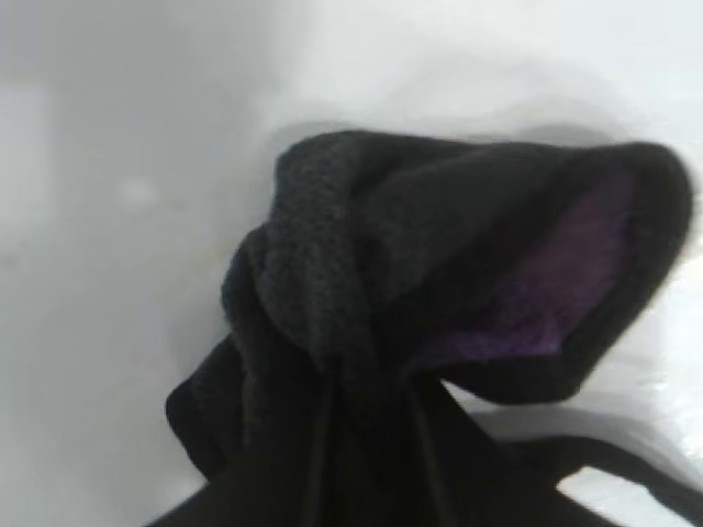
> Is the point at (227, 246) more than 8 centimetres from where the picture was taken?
Yes.
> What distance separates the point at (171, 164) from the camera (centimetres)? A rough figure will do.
Roughly 14 centimetres from the viewpoint.
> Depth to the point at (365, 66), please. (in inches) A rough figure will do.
It's roughly 5 inches from the lens.
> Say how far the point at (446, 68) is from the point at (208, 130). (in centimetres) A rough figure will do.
6 centimetres
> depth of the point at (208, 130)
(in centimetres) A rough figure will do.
14 centimetres, roughly.
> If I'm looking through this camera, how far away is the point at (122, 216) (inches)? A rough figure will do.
Looks like 6 inches.
